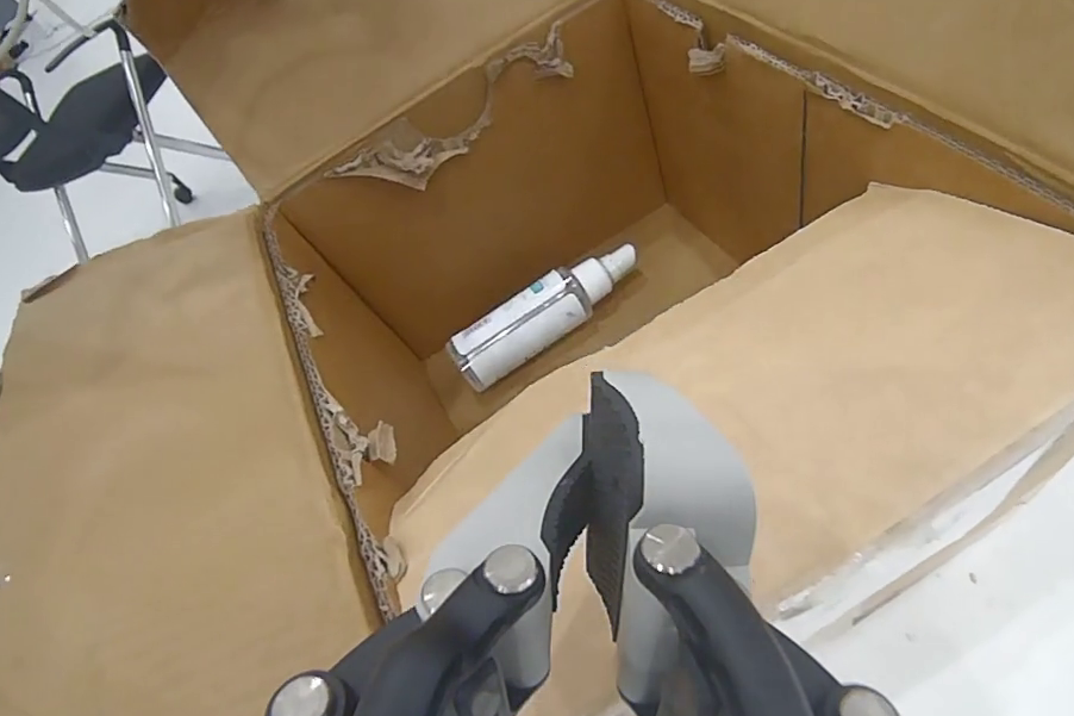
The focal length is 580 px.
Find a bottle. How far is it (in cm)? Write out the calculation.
Position in the image: (557, 303)
Edge pixels: (460, 369), (635, 249)
Size in the image = sqrt((635 - 460)**2 + (369 - 249)**2) = 212 px
Physical size ~ 14.9 cm
Distance = focal length * physical size / size in the image = 580 * 14.9 / 212 = 40.8 cm
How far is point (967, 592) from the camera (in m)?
0.253
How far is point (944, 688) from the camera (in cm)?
23.9
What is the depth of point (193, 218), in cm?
187.2
